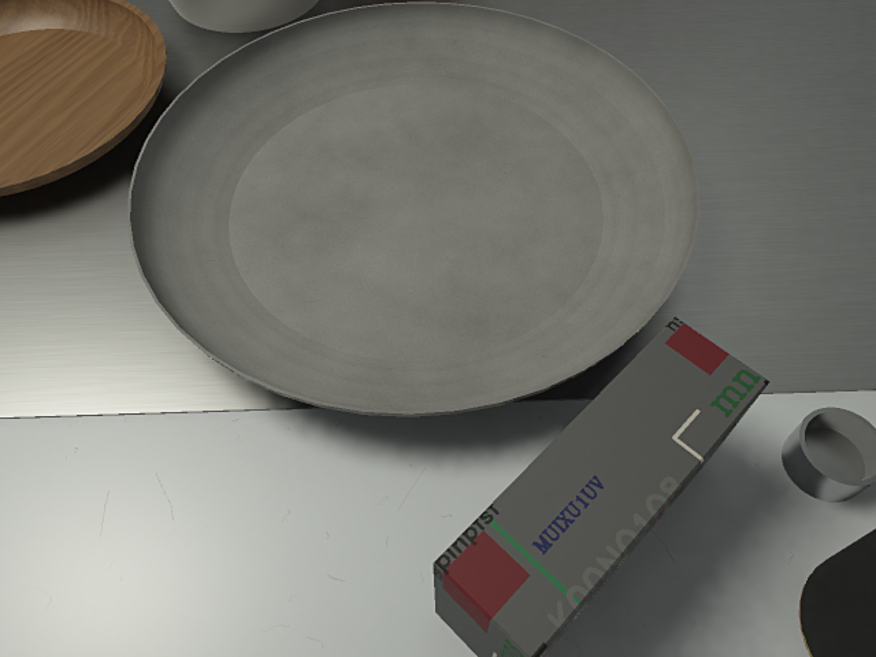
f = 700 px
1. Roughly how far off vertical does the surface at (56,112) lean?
90°
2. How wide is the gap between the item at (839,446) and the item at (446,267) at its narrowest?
64 mm
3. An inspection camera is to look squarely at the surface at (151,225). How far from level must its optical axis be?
46°
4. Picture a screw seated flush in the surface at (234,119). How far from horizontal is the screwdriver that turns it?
63°
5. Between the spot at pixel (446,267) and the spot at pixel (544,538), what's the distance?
151 mm
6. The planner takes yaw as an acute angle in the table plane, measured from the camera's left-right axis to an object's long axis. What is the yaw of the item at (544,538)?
45°
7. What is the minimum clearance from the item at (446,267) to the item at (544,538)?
13 mm
